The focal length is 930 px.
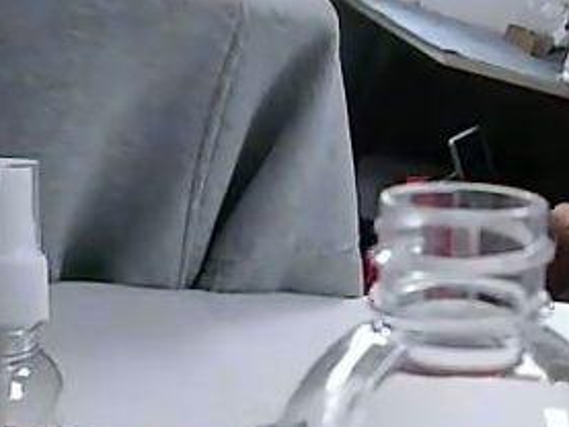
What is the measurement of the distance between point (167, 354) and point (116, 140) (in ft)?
0.359

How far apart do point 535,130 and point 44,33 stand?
1.680 meters

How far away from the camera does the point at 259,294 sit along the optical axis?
0.551 meters

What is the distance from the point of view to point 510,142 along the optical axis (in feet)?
6.536

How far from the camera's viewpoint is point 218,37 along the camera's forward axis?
47.0cm

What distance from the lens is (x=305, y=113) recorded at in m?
0.505

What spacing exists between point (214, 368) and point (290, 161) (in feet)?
0.396

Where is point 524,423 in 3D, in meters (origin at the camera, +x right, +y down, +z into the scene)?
(0.026, 0.023, 0.099)

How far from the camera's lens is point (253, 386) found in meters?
0.460

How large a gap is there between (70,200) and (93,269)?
50 millimetres

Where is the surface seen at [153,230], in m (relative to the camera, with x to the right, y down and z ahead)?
(-0.070, 0.010, 0.513)

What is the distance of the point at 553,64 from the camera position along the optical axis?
7.008 ft

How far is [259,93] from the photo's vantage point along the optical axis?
49.1 cm

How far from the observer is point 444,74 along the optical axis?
1.954 metres

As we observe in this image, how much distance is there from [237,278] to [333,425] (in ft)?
1.427

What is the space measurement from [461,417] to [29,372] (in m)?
0.196

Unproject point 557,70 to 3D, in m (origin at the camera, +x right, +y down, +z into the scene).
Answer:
(0.622, -0.328, 2.077)

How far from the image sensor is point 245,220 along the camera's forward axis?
1.725ft
